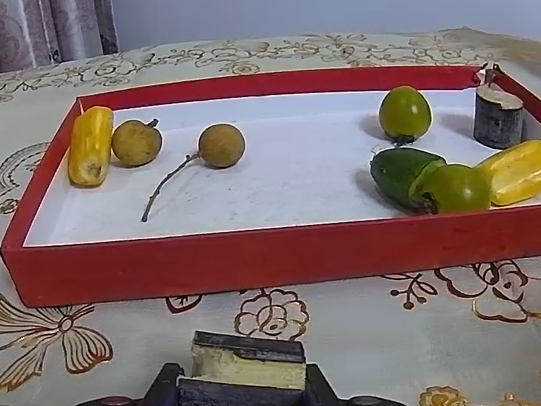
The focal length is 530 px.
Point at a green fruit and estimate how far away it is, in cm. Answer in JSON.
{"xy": [405, 112], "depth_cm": 31.5}
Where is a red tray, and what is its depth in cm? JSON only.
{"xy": [223, 261], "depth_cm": 21.5}
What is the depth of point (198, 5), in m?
1.15
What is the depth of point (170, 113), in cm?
36.1
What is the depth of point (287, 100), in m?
0.36
